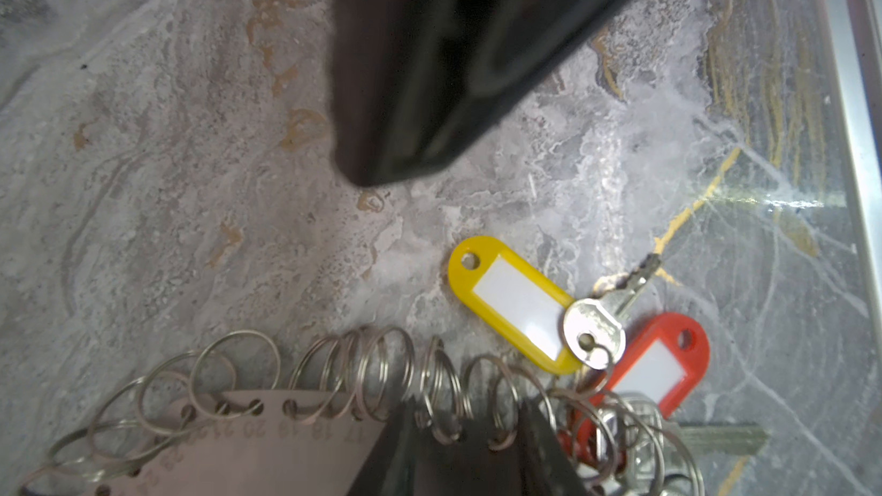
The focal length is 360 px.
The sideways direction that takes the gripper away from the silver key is left.
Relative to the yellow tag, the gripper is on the left.
